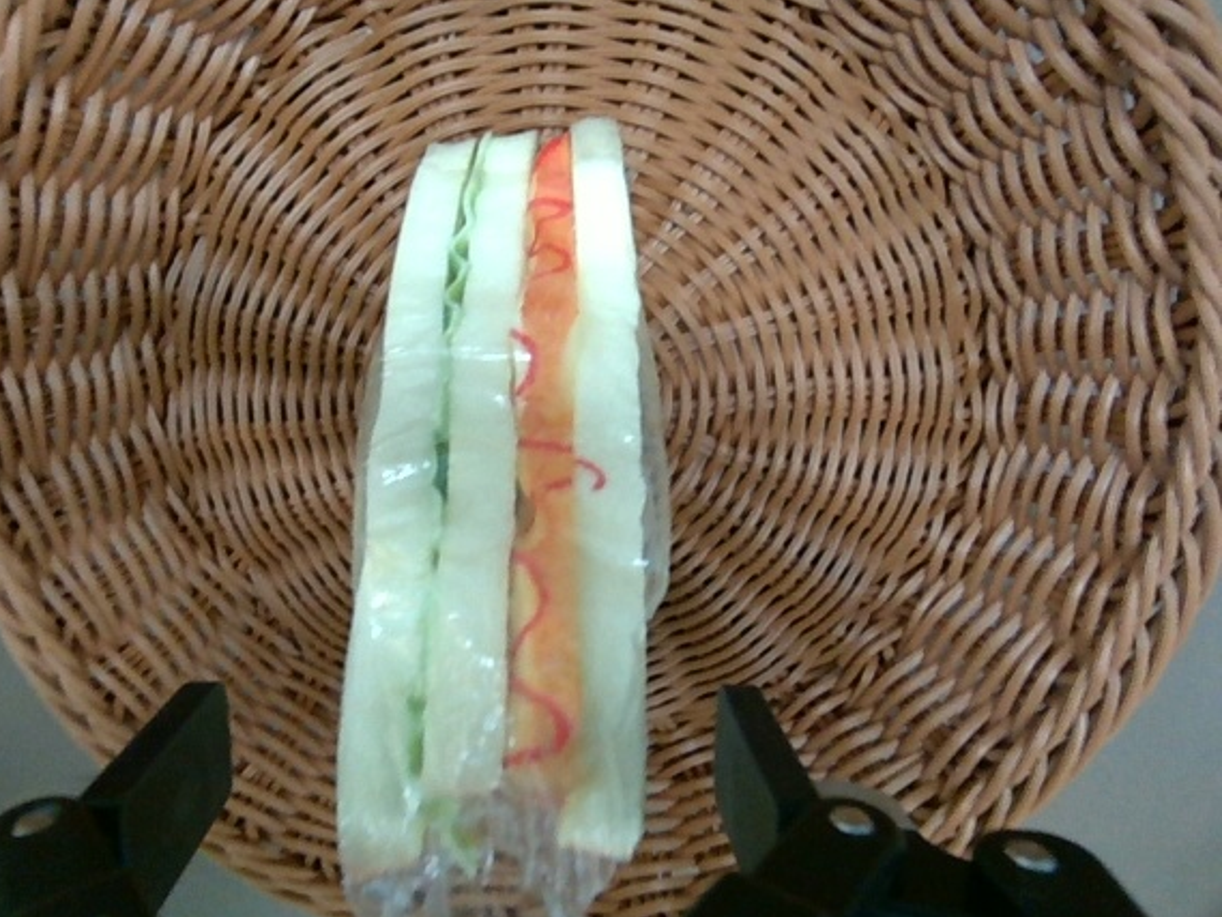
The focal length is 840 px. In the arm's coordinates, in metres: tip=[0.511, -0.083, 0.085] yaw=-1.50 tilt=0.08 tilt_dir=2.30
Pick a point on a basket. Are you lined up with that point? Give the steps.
Basket: at (924, 129)
Spot straight below the gripper: (478, 698)
Offset right in the image ≈ 0.102 m
Offset up in the image ≈ 0.114 m
Image right, in the arm's axes = (cos(yaw), sin(yaw)) = (cos(-1.50), sin(-1.50)) = (0.071, -0.997)
Image up, in the arm's axes = (-sin(yaw), cos(yaw)) = (0.997, 0.071)
Move = offset right × image right + offset up × image up = 0.102 × (0.071, -0.997) + 0.114 × (0.997, 0.071) = (0.121, -0.094) m
New position = tip + move = (0.511, -0.083) + (0.121, -0.094) = (0.632, -0.177) m
Length of the move = √(0.121² + (-0.094)²) = 0.153 m
Lined up (within 0.02 m)? 0.153 ≥ 0.02, so no
